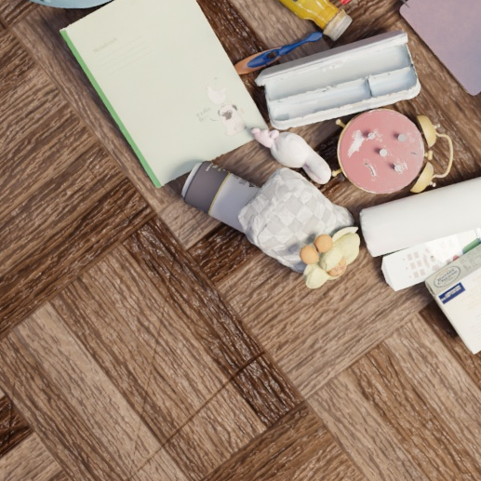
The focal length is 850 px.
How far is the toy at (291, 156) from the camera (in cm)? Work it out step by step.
Edges: (251, 129), (332, 174)
True span ≈ 12.4 cm
Apparent span = √((332 − 251)² + (174 − 129)²) = 93 px
Depth = focal length × true span / apparent span = 850 × 12.4 / 93 = 113.3 cm
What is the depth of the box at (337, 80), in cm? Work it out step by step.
Edges: (266, 102), (414, 63)
True span ≈ 20.0 cm
Apparent span = √((414 − 266)² + (102 − 63)²) = 153 px
Depth = focal length × true span / apparent span = 850 × 20.0 / 153 = 111.1 cm
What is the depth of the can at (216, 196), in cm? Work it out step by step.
Edges: (188, 175), (246, 205)
True span ≈ 8.8 cm
Apparent span = √((246 − 188)² + (205 − 175)²) = 65 px
Depth = focal length × true span / apparent span = 850 × 8.8 / 65 = 115.1 cm
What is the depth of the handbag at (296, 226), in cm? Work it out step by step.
Edges: (276, 171), (355, 233)
True span ≈ 12.9 cm
Apparent span = √((355 − 276)² + (233 − 171)²) = 100 px
Depth = focal length × true span / apparent span = 850 × 12.9 / 100 = 109.7 cm
